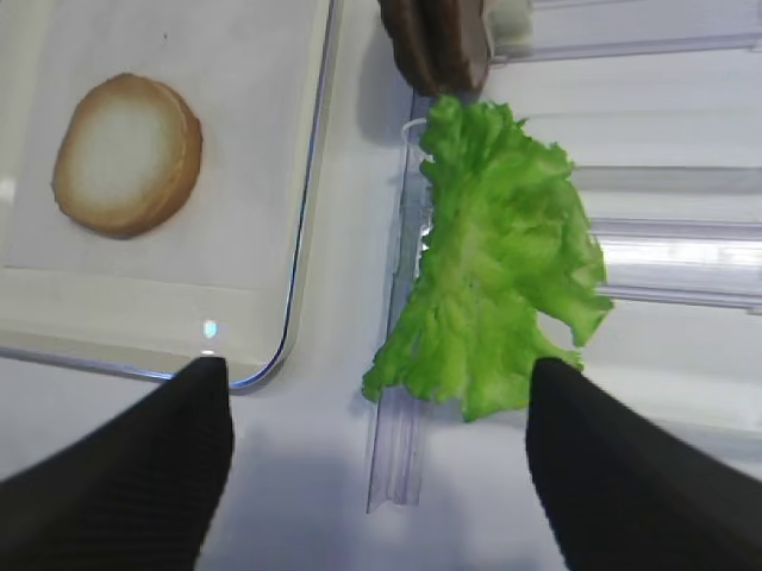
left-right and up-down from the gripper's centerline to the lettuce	right by 4.4cm / up by 0.0cm
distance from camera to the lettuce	19.5cm
